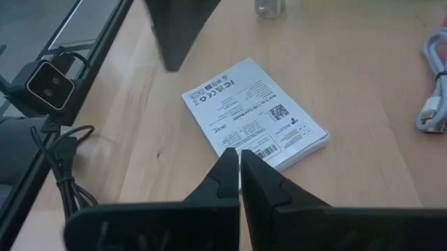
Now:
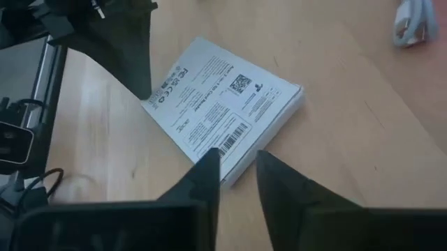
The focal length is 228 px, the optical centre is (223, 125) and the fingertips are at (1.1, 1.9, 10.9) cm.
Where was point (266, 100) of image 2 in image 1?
[298, 133]
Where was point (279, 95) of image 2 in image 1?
[309, 134]
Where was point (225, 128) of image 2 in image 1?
[257, 144]
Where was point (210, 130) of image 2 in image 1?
[244, 140]
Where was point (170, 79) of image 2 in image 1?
[215, 84]
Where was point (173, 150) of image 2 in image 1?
[205, 146]
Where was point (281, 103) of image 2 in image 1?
[310, 140]
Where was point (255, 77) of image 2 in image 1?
[292, 111]
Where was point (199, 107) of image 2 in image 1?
[238, 118]
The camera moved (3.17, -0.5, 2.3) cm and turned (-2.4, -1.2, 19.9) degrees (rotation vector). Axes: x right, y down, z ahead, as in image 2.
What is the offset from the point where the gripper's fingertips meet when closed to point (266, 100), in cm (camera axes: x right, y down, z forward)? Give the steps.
Same point in image 1: (298, 133)
Lens distortion: small
Without the rotation = (298, 133) rotated by (2.4, 1.2, -19.9) degrees = (300, 97)
Shift in x = 300 − 266 = 34 px
Pixels from centre = 300 − 223 = 77 px
Depth = (focal length × move right − pixels from centre × move ahead) / shift = (228 × 3.17 − 77 × 2.3) / 34 = (722.76 − 177.1) / 34 = 545.66 / 34 = 16.0 cm
Right of the camera = (x − centre x) × depth / focal length = (266 − 223) × 16.0 / 228 = 3.0 cm
Down from the camera = (y − centre y) × depth / focal length = (100 − 125) × 16.0 / 228 = -1.8 cm
From the fingertips = (right, down, depth) − fingertips = (3.0, -1.8, 16.0) − (1.1, 1.9, 10.9) = (1.9, -3.7, 5.1) cm
Would closing now pinch that exact spot? no
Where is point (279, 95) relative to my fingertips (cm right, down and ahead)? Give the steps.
Same point in image 1: (309, 134)
Lens distortion: small
Without the rotation = (309, 134) rotated by (2.4, 1.2, -19.9) degrees = (311, 94)
Shift in x = 311 − 279 = 32 px
Pixels from centre = 311 − 223 = 88 px
Depth = (focal length × move right − pixels from centre × move ahead) / shift = (228 × 3.17 − 88 × 2.3) / 32 = (722.76 − 202.4) / 32 = 520.36 / 32 = 16.3 cm
Right of the camera = (x − centre x) × depth / focal length = (279 − 223) × 16.3 / 228 = 4.0 cm
Down from the camera = (y − centre y) × depth / focal length = (95 − 125) × 16.3 / 228 = -2.1 cm
From the fingertips = (right, down, depth) − fingertips = (4.0, -2.1, 16.3) − (1.1, 1.9, 10.9) = (2.9, -4.0, 5.4) cm
Would closing now pinch that exact spot? no
